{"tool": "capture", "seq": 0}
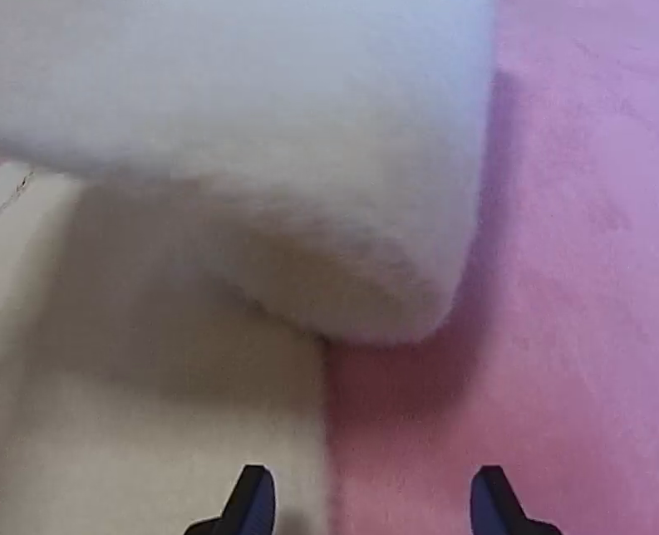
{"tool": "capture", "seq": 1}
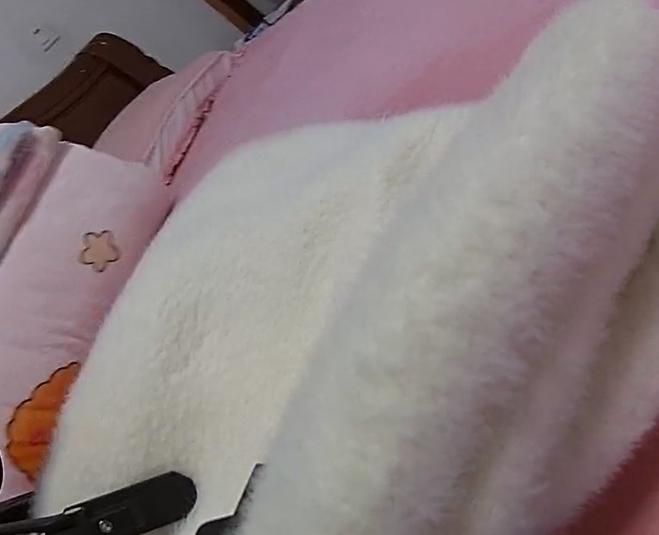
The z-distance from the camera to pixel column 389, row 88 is 43.2 cm.
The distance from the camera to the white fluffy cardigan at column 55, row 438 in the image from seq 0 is 17.1 cm.
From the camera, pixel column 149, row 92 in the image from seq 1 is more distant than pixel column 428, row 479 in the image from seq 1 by 123.3 cm.
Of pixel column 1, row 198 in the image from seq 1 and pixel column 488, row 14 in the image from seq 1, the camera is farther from pixel column 1, row 198 in the image from seq 1.
